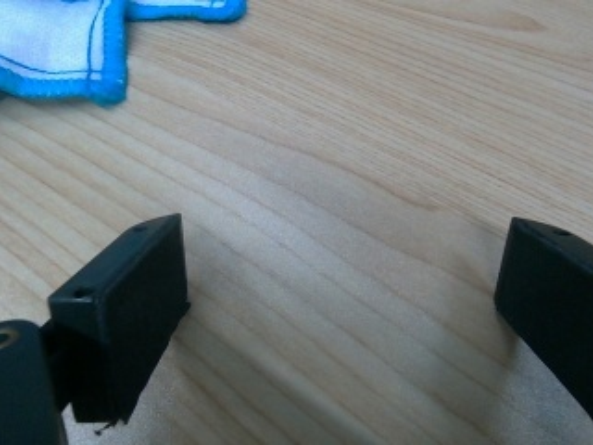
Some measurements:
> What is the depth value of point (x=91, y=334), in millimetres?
62 millimetres.
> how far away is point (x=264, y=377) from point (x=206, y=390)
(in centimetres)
1.3 centimetres.
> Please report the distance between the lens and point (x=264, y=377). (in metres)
0.093 metres.
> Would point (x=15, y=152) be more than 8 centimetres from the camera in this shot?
Yes.
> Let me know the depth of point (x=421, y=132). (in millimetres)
126 millimetres.
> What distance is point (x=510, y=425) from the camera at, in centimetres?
8.7 centimetres.
